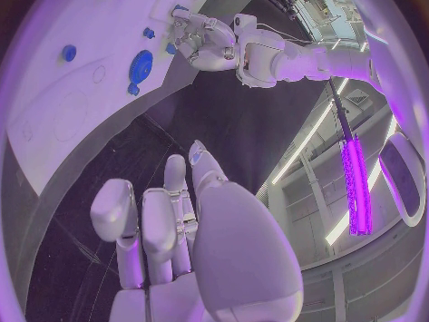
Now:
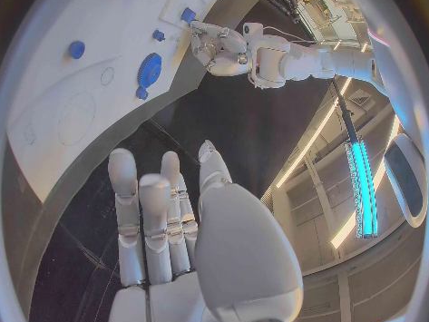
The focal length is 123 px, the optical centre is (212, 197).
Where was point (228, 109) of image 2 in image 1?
[223, 104]
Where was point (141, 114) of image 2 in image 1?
[134, 110]
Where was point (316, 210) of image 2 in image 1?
[312, 207]
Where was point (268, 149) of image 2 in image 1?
[264, 145]
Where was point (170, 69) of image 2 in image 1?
[162, 65]
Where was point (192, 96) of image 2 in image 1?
[187, 91]
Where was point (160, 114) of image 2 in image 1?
[155, 109]
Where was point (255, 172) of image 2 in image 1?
[250, 168]
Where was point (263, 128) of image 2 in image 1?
[258, 124]
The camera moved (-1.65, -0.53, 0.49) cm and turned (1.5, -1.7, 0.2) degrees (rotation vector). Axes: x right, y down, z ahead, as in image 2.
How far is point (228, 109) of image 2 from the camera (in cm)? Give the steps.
Match in image 1: (223, 104)
Lens distortion: too large to triangulate
Depth by eye ≈ 95.2 cm
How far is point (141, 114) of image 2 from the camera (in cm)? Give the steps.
Match in image 1: (134, 110)
Lens distortion: too large to triangulate
Depth by eye ≈ 27.3 cm
